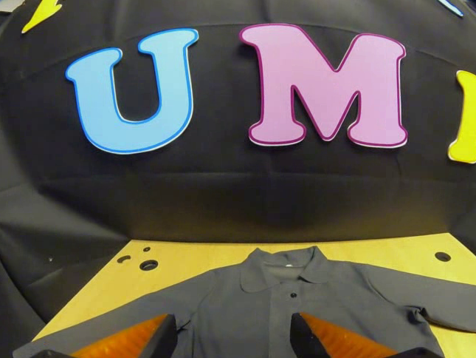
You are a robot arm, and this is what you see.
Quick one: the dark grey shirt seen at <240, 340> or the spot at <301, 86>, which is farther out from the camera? The more distant is the spot at <301, 86>.
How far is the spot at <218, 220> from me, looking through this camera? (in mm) Approximately 603 mm.
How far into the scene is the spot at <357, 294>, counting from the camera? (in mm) 391 mm from the camera.
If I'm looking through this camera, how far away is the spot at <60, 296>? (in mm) Its depth is about 567 mm.
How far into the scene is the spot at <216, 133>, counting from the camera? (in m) Roughly 0.492 m.
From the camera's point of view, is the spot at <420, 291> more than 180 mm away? yes
